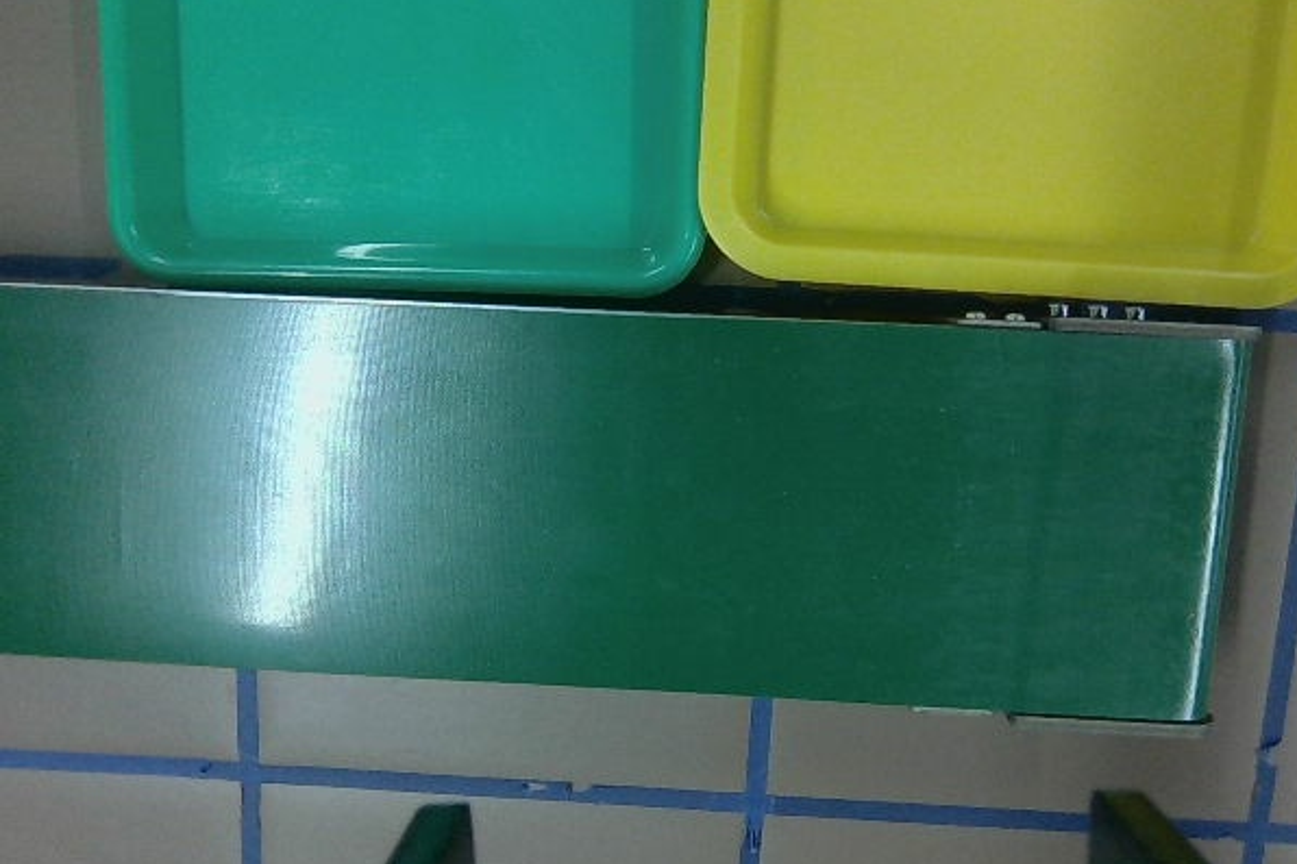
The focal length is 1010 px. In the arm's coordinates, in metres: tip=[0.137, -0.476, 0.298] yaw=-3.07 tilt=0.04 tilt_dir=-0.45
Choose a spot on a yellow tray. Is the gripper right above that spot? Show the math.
Yellow tray: pixel (1123, 118)
Spot straight below the gripper: (755, 550)
Error right in the picture ≈ 0.160 m
Error up in the picture ≈ 0.173 m
Picture right, in the arm's axes = (cos(yaw), sin(yaw)) = (cos(-3.07), sin(-3.07)) = (-0.997, -0.072)
Picture up, in the arm's axes = (-sin(yaw), cos(yaw)) = (0.072, -0.997)
Move = error right × picture right + error up × picture up = 0.160 × (-0.997, -0.072) + 0.173 × (0.072, -0.997) = (-0.147, -0.184) m
Target = tip + move = (0.137, -0.476) + (-0.147, -0.184) = (-0.010, -0.660) m
Distance to move = √((-0.147)² + (-0.184)²) = 0.236 m
Lined up (within 0.02 m)? 0.236 ≥ 0.02, so no
